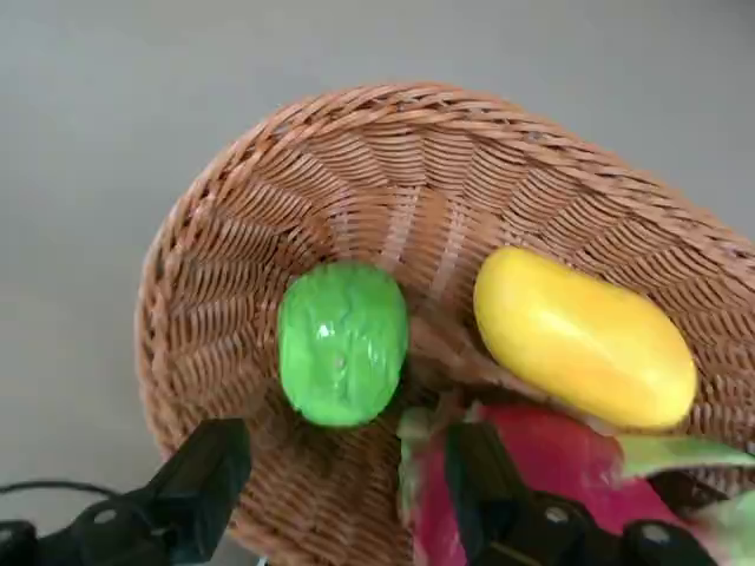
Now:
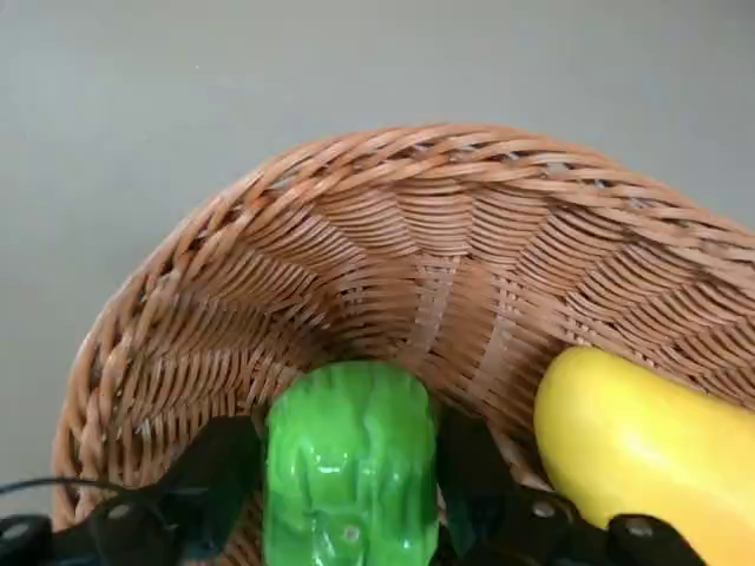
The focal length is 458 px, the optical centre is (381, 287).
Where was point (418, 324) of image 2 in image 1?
[390, 239]
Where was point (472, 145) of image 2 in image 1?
[413, 97]
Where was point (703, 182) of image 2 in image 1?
[617, 121]
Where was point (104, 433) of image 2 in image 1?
[167, 311]
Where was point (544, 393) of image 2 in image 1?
[478, 281]
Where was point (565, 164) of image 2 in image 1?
[481, 109]
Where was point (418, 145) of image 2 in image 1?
[375, 99]
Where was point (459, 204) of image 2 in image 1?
[411, 142]
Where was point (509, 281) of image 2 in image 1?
[458, 204]
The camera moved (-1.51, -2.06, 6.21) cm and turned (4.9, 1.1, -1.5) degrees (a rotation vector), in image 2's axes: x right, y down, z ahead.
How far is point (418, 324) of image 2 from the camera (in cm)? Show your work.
In image 1: (390, 239)
Lens distortion: small
Without the rotation = (390, 239) rotated by (-4.9, -1.1, 1.5) degrees = (382, 278)
Shift in y = 278 - 324 = -46 px
Pixels from centre = 278 - 287 = -9 px
Depth = (focal length * move down - pixels from centre * move ahead) / shift = (458 * (-2.06) - (-9) * 6.21) / (-46) = (-943.48 - (-55.89)) / (-46) = -887.59 / (-46) = 19.3 cm
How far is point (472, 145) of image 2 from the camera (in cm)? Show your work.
In image 1: (413, 97)
Lens distortion: small
Without the rotation = (413, 97) rotated by (-4.9, -1.1, 1.5) degrees = (408, 142)
Shift in x = 408 - 472 = -64 px
Pixels from centre = 408 - 381 = 27 px
Depth = (focal length * move right - pixels from centre * move ahead) / shift = (458 * (-1.51) - 27 * 6.21) / (-64) = (-691.58 - 167.67) / (-64) = -859.25 / (-64) = 13.4 cm
